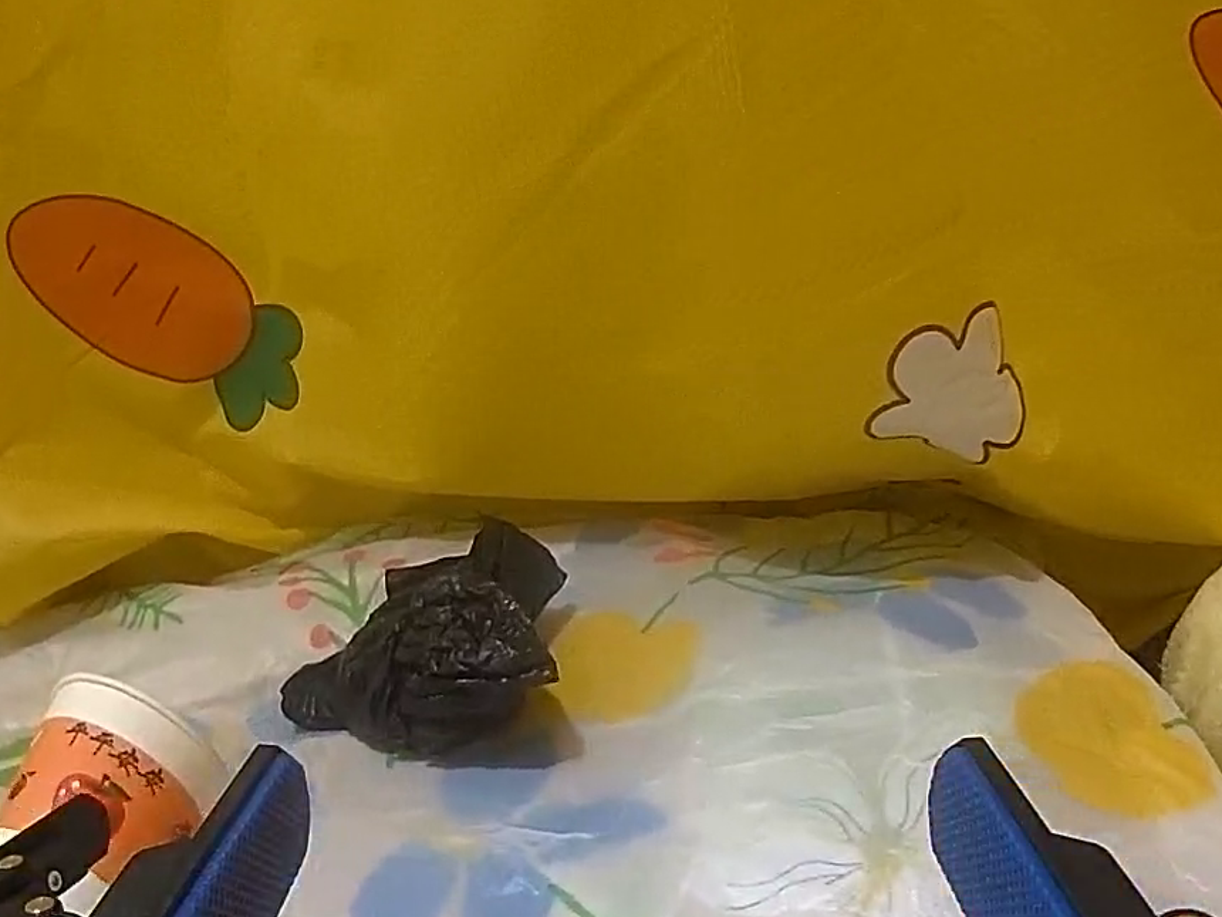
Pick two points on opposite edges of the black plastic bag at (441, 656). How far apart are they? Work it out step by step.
True size: about 9.9 cm
Endpoints: (359, 739), (547, 551)
Apparent size = sqrt((547 - 359)^2 + (739 - 551)^2) = 266 px
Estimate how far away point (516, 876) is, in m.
0.256
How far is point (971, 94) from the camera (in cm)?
25.9
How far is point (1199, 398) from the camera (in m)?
0.333
